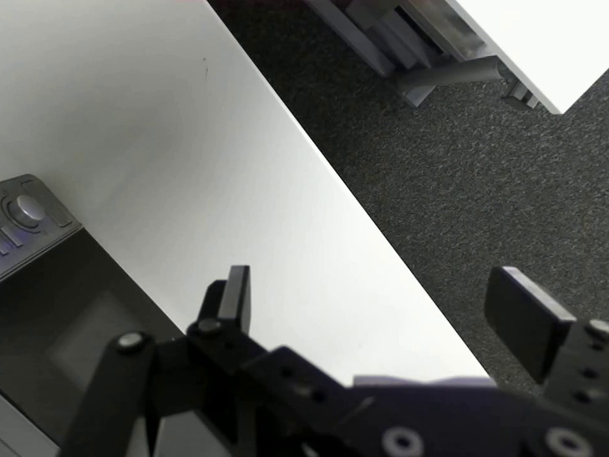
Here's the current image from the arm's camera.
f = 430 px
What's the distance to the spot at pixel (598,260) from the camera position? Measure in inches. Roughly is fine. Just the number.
65
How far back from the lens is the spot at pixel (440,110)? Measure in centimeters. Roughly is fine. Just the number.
144
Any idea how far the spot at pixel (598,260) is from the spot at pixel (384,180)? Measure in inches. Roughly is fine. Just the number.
34
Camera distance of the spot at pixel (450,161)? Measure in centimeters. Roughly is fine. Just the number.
150
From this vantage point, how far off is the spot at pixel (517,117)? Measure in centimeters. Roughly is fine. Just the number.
147
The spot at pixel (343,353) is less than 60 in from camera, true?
Yes.
